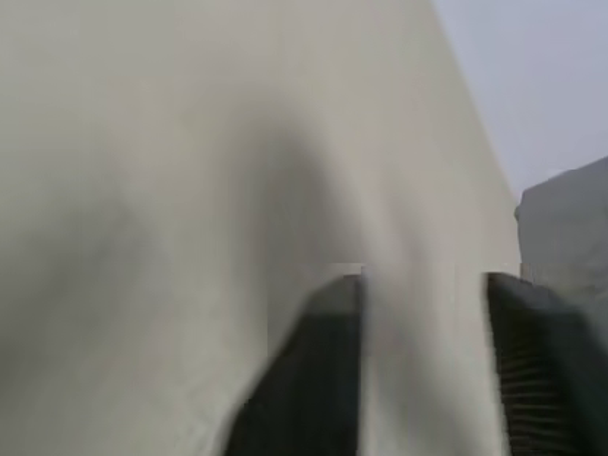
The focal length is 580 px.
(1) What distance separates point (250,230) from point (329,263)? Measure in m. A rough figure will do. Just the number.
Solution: 0.05
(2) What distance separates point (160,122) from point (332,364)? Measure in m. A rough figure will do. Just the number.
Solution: 0.09
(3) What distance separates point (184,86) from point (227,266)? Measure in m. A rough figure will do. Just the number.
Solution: 0.05
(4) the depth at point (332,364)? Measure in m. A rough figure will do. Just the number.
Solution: 0.07
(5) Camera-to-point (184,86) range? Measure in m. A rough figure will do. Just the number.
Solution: 0.16
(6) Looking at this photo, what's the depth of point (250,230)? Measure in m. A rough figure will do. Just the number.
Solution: 0.17
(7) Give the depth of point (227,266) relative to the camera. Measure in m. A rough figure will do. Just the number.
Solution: 0.15
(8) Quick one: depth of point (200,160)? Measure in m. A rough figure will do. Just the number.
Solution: 0.16
